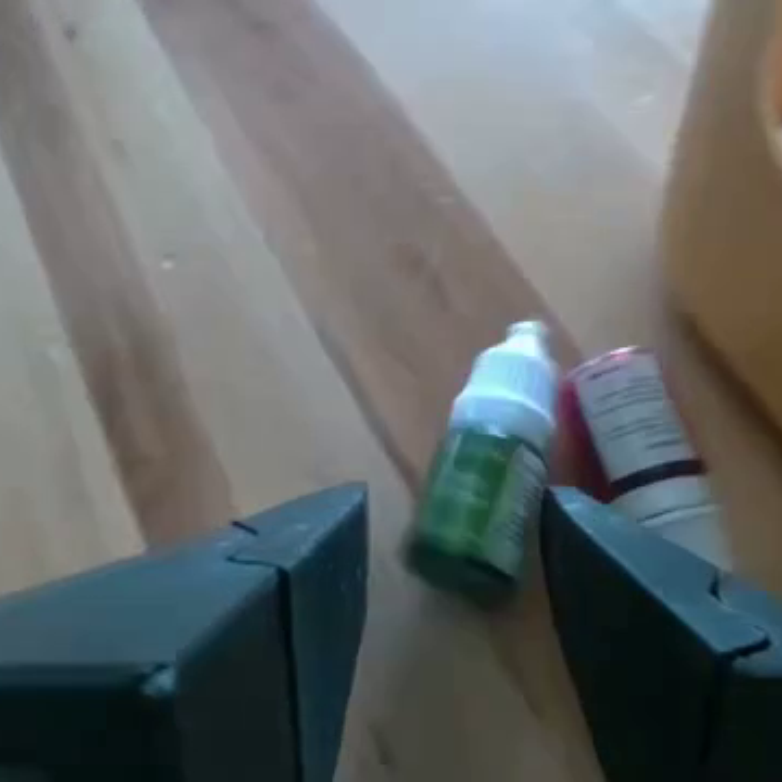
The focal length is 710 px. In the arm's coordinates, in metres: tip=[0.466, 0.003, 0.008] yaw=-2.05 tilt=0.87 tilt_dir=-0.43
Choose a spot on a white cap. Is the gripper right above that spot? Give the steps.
White cap: at (507, 392)
Where the gripper would land: (464, 512)
Offset right in the image: about 0.007 m
Offset up in the image: about 0.017 m
Image right, in the arm's axes = (cos(yaw), sin(yaw)) = (cos(-2.05), sin(-2.05)) = (-0.461, -0.887)
Image up, in the arm's axes = (-sin(yaw), cos(yaw)) = (0.887, -0.461)
Move = offset right * image right + offset up * image up = 0.007 * (-0.461, -0.887) + 0.017 * (0.887, -0.461) = (0.012, -0.014) m
New position = tip + move = (0.466, 0.003) + (0.012, -0.014) = (0.478, -0.011) m
Length of the move = sqrt(0.012^2 + (-0.014)^2) = 0.018 m
Lined up (within 0.02 m)? 0.018 < 0.02, so yes
